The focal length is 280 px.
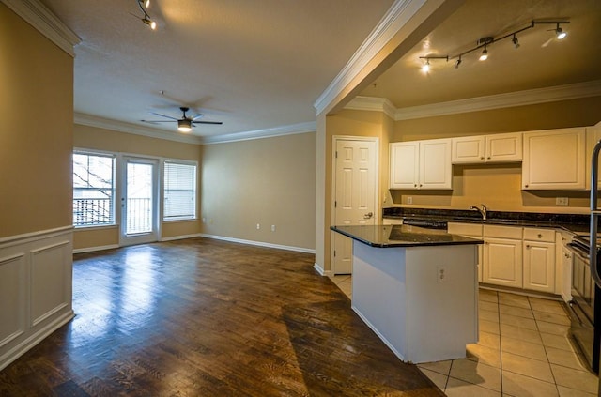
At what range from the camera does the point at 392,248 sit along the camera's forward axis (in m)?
2.21

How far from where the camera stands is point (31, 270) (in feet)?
7.78

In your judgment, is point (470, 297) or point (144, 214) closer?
point (470, 297)

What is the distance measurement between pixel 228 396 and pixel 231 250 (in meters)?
4.61

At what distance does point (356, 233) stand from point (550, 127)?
11.3ft

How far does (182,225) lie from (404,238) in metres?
6.71

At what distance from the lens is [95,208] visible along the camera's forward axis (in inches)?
235

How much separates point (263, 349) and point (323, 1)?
112 inches

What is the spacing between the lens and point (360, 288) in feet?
9.71

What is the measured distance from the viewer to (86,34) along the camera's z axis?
2.76m

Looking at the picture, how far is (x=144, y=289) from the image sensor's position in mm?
3717

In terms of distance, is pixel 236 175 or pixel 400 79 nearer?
pixel 400 79

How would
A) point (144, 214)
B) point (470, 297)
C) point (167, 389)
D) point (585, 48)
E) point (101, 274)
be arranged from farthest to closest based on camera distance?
point (144, 214), point (101, 274), point (585, 48), point (470, 297), point (167, 389)

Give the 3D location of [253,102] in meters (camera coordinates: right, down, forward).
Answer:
(-0.80, -1.61, 4.78)

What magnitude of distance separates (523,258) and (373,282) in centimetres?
229

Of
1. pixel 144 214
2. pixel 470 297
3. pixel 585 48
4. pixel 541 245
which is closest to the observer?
pixel 470 297

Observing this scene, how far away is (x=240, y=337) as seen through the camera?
2533mm

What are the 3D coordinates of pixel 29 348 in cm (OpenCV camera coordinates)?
(-220, 122, 230)

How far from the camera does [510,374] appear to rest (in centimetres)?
205

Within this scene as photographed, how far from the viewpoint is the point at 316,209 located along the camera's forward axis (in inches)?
186

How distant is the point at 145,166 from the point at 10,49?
4.99 m

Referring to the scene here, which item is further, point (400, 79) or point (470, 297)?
point (400, 79)

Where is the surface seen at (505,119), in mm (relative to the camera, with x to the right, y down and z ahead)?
(3028, -1164, 4191)
